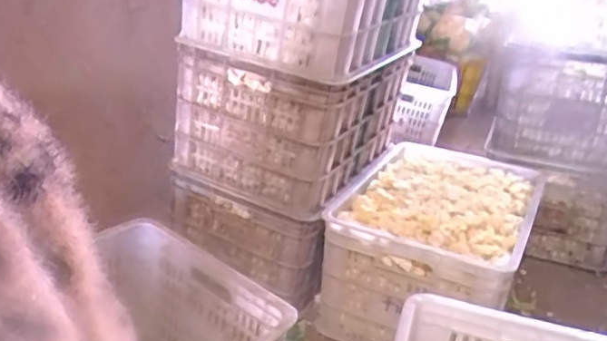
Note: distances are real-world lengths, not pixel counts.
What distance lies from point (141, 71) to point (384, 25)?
1.769ft

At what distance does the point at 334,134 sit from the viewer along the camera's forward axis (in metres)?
1.089

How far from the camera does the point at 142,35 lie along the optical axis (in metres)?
1.241

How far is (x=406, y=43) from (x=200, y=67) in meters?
0.457

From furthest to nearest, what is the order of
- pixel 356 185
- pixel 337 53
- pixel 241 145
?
pixel 356 185, pixel 241 145, pixel 337 53

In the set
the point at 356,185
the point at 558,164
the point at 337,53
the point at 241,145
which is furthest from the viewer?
the point at 558,164

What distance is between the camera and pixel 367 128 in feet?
4.158

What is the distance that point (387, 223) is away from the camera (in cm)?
114.3

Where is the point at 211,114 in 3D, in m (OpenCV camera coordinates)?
(-0.188, -0.114, 1.164)

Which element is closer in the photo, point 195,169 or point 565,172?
point 195,169

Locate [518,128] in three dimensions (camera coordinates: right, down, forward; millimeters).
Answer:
(501, -98, 1386)

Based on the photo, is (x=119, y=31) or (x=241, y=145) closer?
(x=241, y=145)

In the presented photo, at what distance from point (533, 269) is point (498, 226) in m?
0.409

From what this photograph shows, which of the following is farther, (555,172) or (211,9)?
(555,172)

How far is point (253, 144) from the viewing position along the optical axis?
3.720 feet

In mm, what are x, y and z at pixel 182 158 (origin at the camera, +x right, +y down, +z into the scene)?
(-266, -27, 1241)

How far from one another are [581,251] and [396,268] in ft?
2.351

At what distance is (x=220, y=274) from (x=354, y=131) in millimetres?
440

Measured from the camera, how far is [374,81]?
1.169 meters

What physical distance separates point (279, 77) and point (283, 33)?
0.265ft

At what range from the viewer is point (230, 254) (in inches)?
49.70

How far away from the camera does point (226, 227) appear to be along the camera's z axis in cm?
124.2

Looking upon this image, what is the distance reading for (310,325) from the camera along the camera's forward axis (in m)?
1.244
